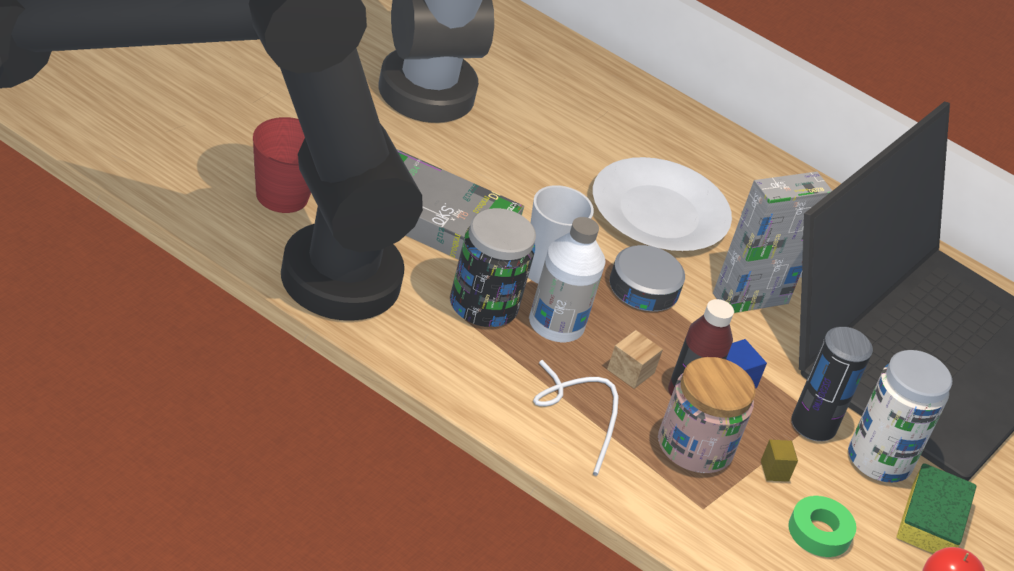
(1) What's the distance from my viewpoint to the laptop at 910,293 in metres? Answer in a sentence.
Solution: By my estimate, the laptop at 910,293 is 2.42 meters from the camera.
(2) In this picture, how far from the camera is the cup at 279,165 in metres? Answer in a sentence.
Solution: The range from the camera to the cup at 279,165 is 2.25 meters.
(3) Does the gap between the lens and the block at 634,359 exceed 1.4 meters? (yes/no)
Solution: Yes
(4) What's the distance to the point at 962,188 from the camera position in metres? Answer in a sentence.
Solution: The photo places the point at 962,188 at a depth of 2.48 meters.
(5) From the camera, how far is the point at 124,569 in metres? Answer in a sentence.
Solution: The range from the camera to the point at 124,569 is 2.75 meters.
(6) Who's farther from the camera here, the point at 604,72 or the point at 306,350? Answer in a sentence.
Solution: Of the point at 604,72 and the point at 306,350, the one farther from the camera is the point at 306,350.
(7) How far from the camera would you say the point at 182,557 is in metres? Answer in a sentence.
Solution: In camera coordinates, the point at 182,557 has a depth of 2.79 meters.
